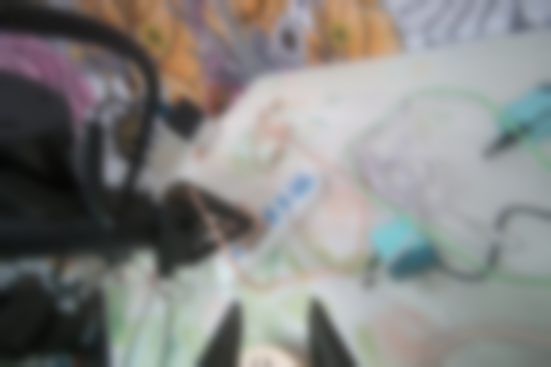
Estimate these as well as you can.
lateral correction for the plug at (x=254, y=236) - left
